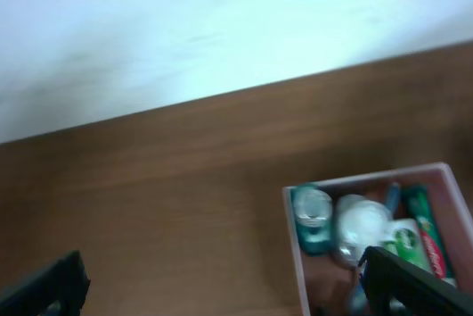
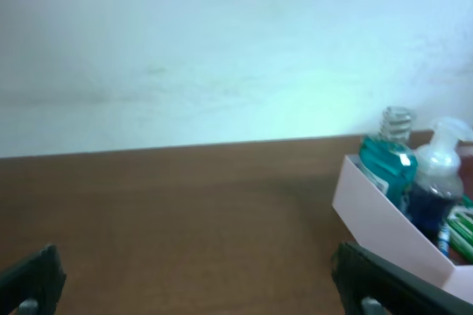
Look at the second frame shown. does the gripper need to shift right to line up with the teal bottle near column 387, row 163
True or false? true
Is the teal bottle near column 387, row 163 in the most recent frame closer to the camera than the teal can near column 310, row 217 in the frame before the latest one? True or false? false
